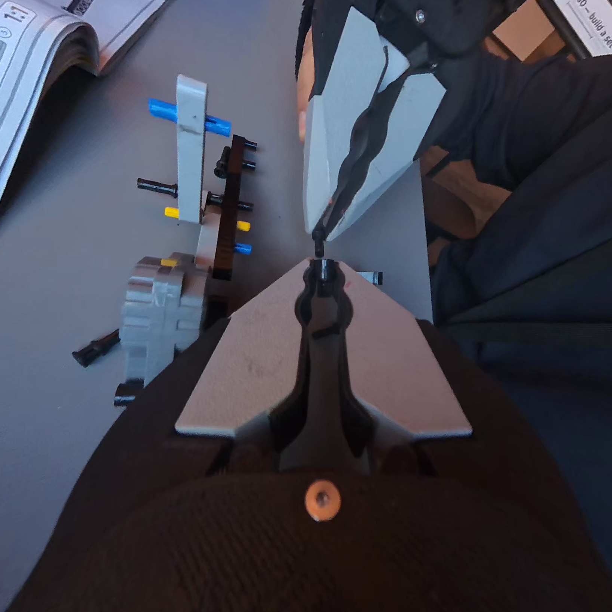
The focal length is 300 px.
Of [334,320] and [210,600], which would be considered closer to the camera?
[210,600]

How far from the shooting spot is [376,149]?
0.150 meters

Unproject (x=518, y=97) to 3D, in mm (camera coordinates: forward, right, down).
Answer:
(292, 228, -223)

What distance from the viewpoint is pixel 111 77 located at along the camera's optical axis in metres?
0.178

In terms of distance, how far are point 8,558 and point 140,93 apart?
0.723 feet

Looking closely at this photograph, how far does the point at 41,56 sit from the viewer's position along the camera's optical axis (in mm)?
128

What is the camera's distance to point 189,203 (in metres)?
0.121

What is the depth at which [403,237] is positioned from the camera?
0.245 meters

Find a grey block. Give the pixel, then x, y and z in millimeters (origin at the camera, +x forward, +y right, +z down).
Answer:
(161, 313), at (97, -44, 2)

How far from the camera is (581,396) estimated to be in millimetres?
180

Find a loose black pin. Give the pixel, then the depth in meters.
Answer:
[93, 348], 0.123 meters

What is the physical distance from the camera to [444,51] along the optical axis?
0.464ft

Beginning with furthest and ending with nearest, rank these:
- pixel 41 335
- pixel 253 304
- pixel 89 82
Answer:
pixel 89 82 → pixel 41 335 → pixel 253 304

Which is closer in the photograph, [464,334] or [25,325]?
[25,325]

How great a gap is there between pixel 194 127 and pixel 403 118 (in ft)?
0.351

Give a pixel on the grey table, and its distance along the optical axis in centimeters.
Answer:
[64, 476], 11.2 centimeters

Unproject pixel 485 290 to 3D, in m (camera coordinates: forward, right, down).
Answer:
(0.249, 0.158, -0.014)

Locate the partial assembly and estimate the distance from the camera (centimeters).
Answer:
(196, 181), 11.3 centimeters

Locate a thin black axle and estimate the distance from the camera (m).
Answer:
(318,243), 0.157 m

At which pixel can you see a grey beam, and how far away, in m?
[190,150], 0.103 m

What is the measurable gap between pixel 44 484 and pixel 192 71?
0.245 metres

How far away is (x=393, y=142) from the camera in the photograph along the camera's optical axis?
5.84 inches
